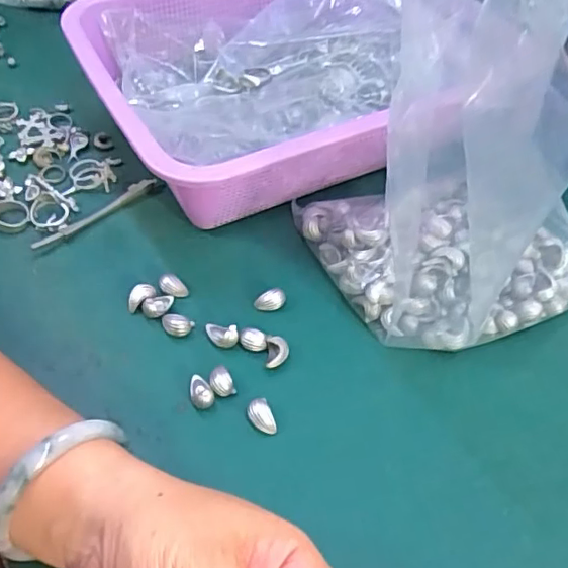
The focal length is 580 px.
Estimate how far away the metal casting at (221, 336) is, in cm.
34.3
